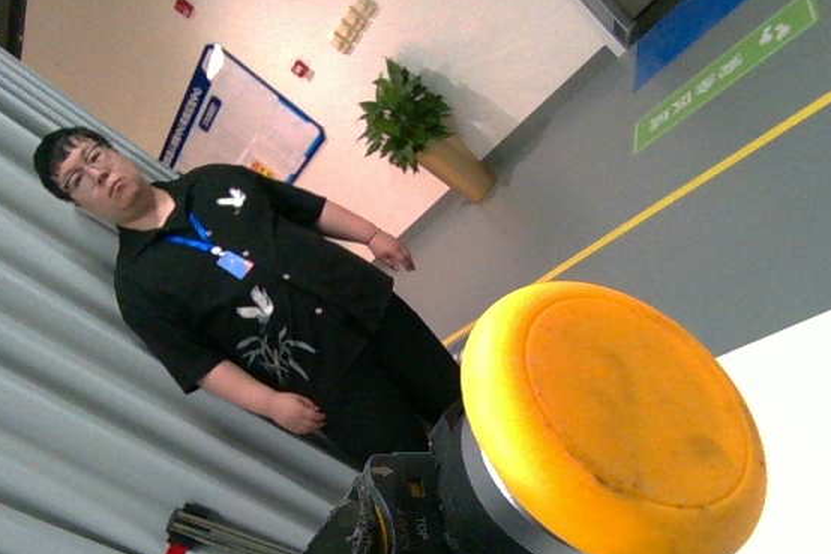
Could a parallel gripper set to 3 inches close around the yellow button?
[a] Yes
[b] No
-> [a] Yes
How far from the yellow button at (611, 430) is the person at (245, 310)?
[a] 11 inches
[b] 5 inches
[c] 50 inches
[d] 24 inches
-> [c] 50 inches
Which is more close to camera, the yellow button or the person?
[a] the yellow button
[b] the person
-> [a] the yellow button
